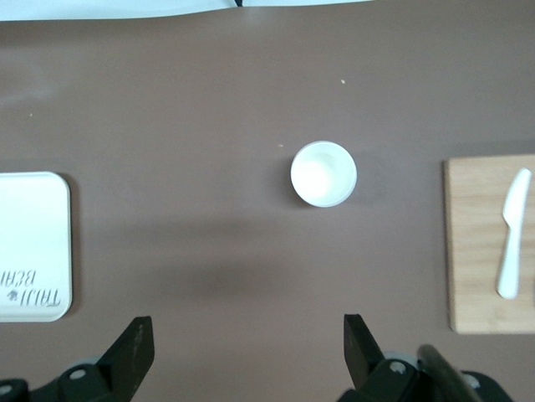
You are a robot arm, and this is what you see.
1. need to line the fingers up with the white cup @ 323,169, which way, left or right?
Right.
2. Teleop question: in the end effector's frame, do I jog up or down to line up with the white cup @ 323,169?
Up.
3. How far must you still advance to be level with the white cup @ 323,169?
About 11.7 in.
